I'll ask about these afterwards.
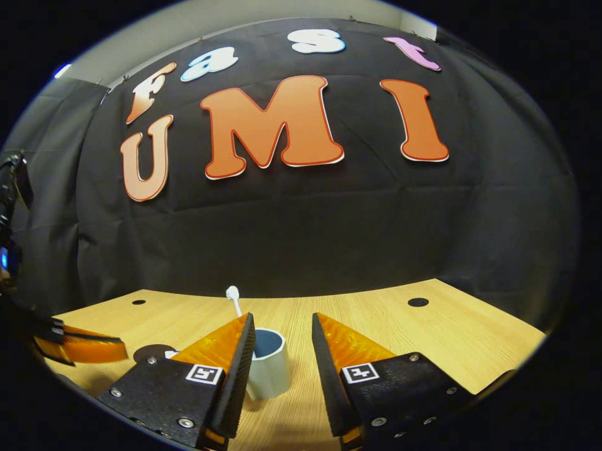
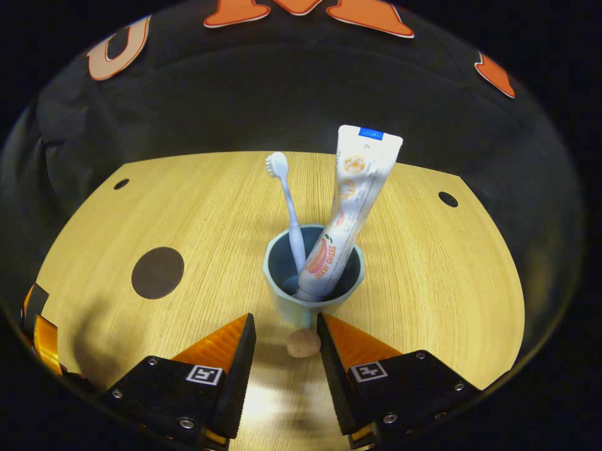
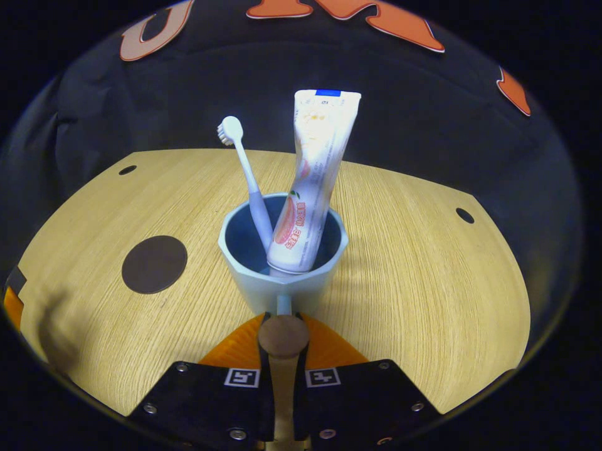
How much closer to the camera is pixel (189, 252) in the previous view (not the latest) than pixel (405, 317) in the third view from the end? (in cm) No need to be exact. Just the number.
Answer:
8
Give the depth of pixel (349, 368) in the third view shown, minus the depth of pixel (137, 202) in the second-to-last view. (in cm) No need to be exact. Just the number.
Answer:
-25
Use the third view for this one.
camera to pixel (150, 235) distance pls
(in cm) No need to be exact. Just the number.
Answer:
23
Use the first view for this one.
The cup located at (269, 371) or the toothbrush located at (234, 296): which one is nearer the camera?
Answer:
cup
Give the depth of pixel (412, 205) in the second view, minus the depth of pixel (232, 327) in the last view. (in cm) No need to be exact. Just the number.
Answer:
16
